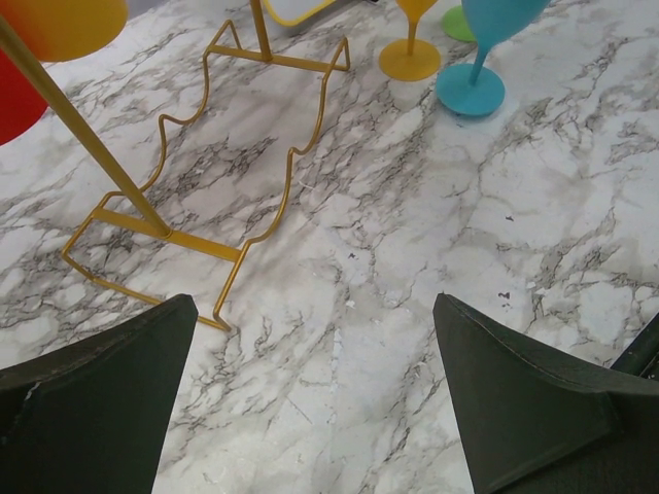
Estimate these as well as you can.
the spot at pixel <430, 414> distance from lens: 30.9 cm
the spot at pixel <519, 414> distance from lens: 8.3 cm
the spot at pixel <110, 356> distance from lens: 9.2 cm
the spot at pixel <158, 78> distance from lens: 51.3 cm
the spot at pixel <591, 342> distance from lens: 32.3 cm
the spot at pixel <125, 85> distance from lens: 51.1 cm
